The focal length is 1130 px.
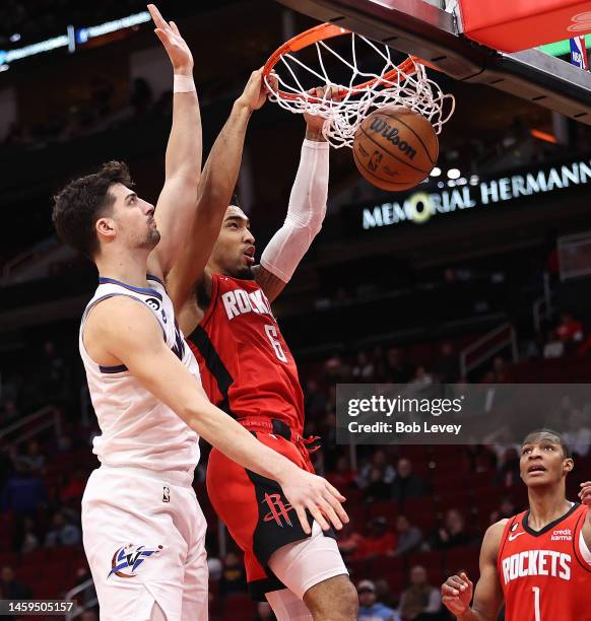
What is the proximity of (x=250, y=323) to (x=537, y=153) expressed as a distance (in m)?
14.0

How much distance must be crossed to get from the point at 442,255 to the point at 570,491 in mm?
10149

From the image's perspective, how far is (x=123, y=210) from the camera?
3738mm

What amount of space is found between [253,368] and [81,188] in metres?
0.94

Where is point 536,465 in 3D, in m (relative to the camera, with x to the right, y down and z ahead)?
(1.20, 0.77, 5.65)

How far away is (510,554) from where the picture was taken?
5.60 metres

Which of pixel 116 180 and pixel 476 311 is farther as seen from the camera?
pixel 476 311

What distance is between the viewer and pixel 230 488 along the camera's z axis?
4086 millimetres

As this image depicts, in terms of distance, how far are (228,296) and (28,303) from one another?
18183mm

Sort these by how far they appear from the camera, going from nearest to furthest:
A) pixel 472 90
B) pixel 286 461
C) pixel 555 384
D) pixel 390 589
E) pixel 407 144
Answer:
pixel 286 461 → pixel 407 144 → pixel 390 589 → pixel 555 384 → pixel 472 90

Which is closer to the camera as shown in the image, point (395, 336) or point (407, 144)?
point (407, 144)

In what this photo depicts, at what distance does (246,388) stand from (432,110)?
1.61m

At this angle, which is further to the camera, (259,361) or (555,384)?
(555,384)

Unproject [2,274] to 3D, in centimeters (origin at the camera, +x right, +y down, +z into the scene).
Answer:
(-603, -74, 2336)

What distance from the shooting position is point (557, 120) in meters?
18.5

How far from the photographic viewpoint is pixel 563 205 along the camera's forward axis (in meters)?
17.9

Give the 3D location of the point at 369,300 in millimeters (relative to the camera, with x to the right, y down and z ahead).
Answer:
(1146, -150, 17672)

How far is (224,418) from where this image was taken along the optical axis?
3.21 meters

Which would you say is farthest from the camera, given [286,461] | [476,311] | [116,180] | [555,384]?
[476,311]

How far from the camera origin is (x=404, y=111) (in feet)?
15.3

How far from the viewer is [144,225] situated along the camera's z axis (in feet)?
12.2

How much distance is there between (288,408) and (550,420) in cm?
753

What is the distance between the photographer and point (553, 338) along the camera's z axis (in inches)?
579
